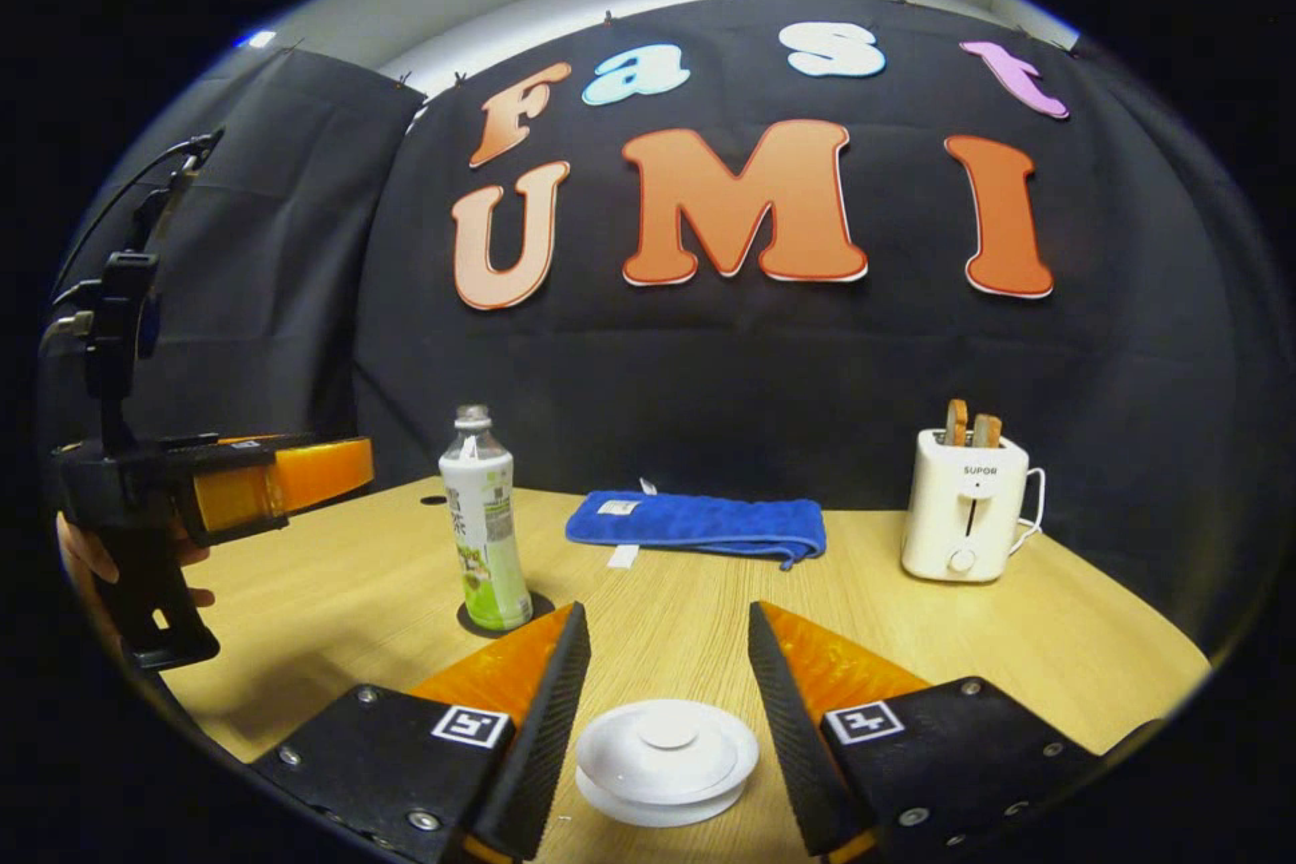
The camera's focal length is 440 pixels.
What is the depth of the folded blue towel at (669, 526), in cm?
57.2
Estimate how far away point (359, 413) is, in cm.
94.0
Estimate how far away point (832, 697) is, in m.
0.08
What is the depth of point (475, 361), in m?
0.77
